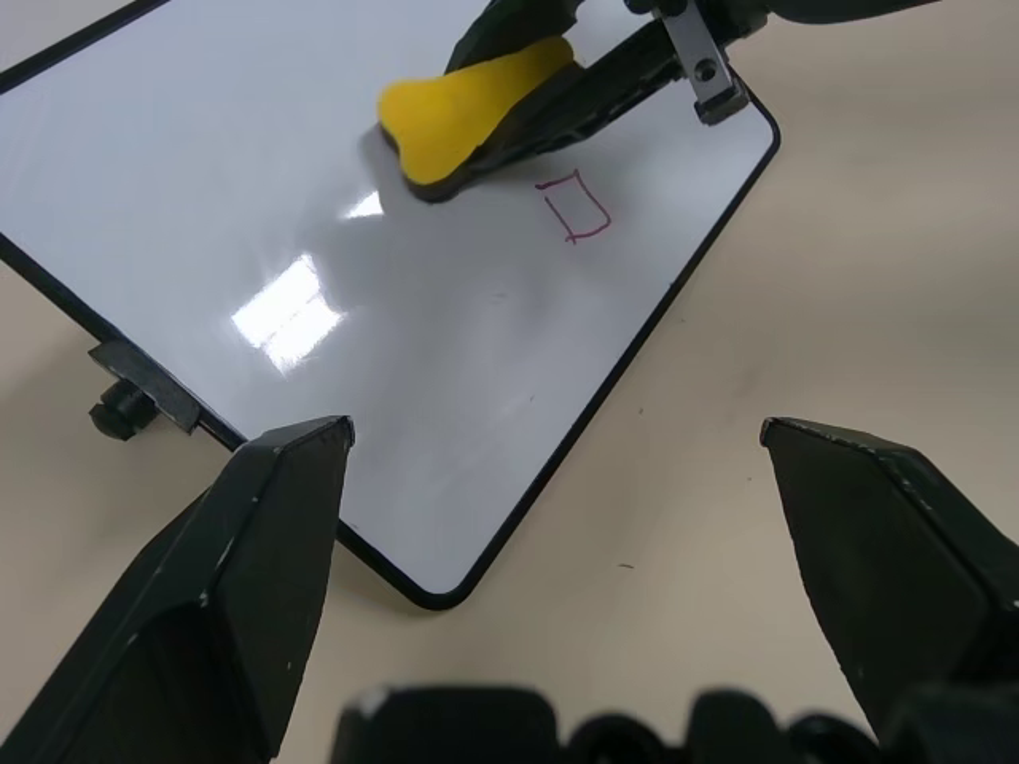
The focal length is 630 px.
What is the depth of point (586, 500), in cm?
22.7
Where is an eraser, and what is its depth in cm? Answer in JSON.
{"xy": [472, 120], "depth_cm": 19.4}
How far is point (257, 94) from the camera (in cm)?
19.7
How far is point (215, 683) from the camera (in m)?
0.06
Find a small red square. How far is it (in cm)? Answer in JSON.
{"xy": [573, 206], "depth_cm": 23.7}
